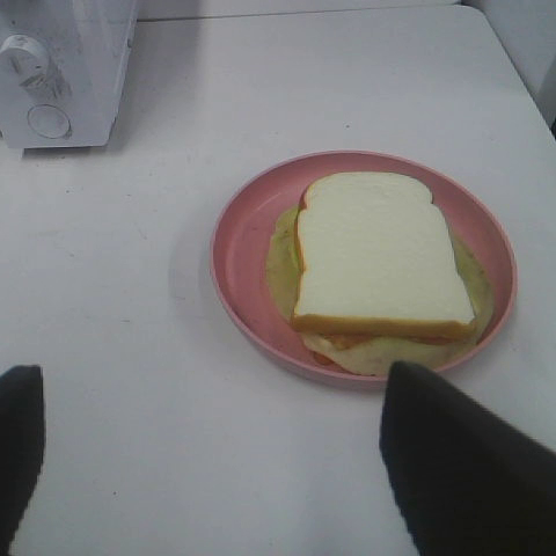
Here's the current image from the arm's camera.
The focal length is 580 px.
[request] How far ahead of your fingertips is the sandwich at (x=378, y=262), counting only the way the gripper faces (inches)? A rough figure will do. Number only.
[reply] 10
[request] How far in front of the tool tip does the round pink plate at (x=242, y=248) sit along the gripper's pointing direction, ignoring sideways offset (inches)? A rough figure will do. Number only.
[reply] 13
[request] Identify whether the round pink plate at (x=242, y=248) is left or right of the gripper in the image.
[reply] right
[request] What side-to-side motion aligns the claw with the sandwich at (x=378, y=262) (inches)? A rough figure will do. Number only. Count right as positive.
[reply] 4
